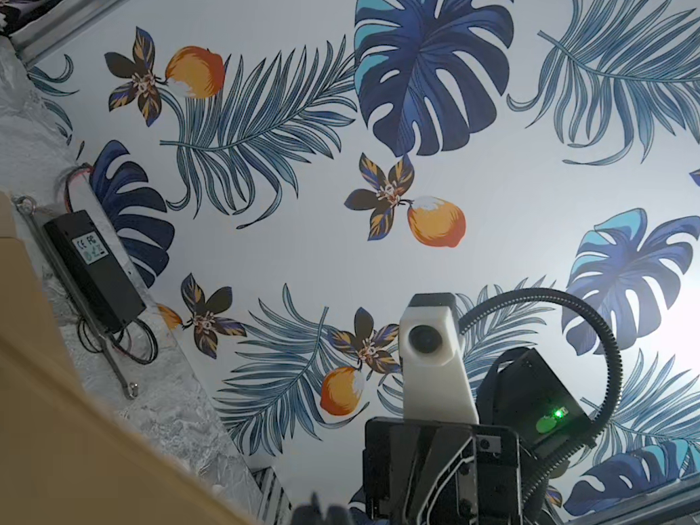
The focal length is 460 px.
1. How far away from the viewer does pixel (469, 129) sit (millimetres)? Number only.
671
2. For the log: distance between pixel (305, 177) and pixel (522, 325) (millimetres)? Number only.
397
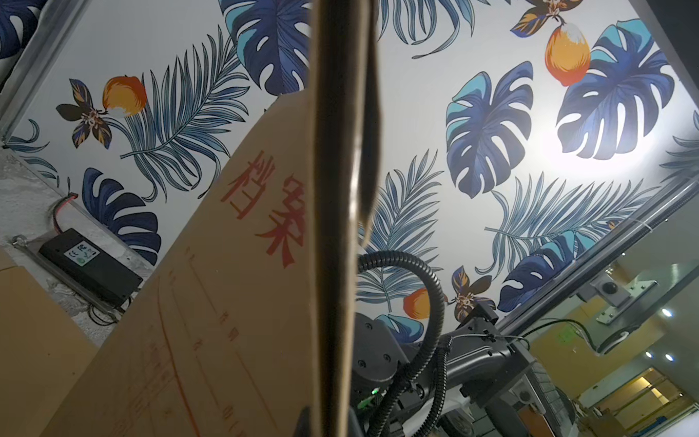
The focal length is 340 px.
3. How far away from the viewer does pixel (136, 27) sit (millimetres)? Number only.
609
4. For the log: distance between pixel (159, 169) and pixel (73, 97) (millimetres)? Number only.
195
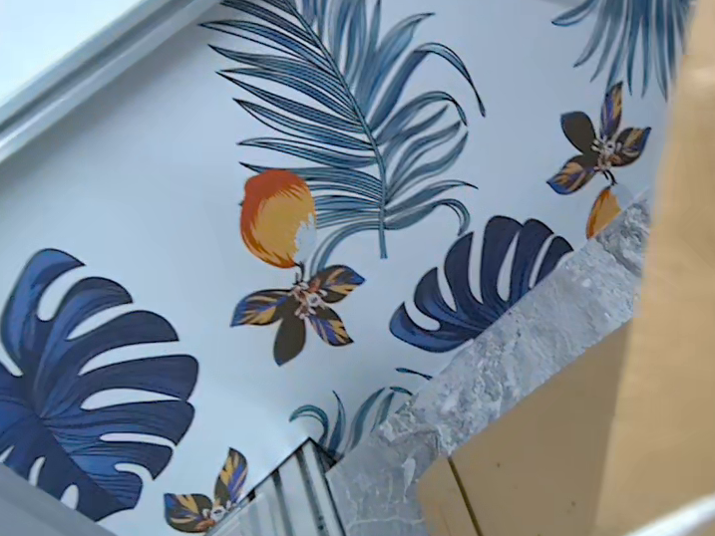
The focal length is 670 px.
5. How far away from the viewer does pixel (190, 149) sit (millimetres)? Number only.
594
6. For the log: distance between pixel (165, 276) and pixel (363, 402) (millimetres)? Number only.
232
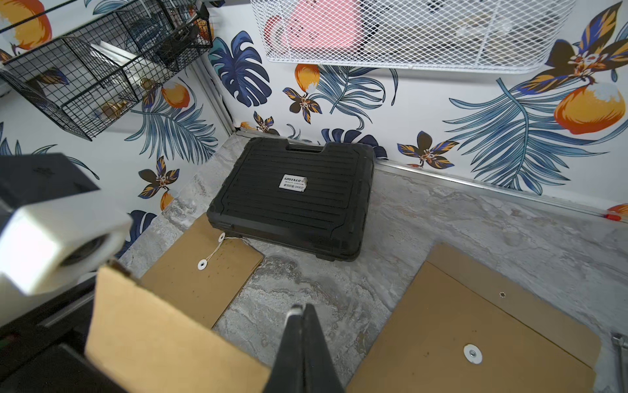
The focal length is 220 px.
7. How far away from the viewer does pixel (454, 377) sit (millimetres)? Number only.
340
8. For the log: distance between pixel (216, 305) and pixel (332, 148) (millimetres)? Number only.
433
